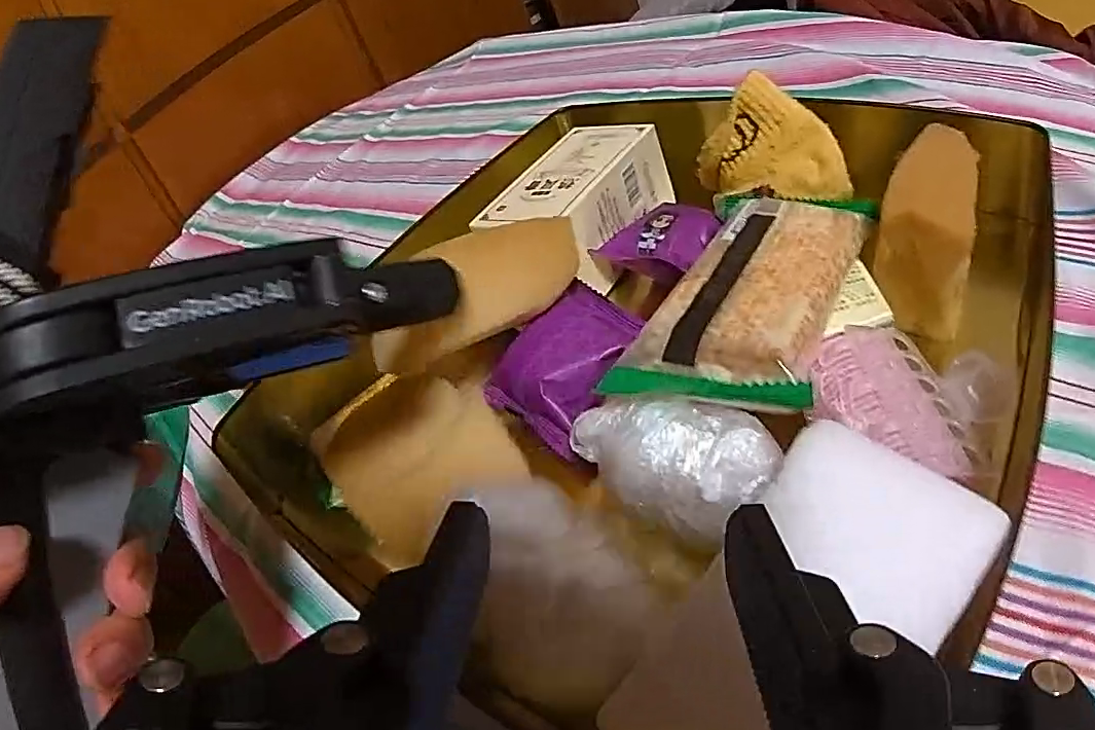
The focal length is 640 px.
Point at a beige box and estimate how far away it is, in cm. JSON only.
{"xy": [604, 177], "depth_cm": 27.7}
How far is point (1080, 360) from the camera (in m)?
0.184
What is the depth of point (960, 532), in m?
0.115
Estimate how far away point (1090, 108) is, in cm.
28.2
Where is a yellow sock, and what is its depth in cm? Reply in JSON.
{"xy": [769, 144], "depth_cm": 24.1}
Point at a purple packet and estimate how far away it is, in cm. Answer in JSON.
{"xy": [552, 367], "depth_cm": 21.8}
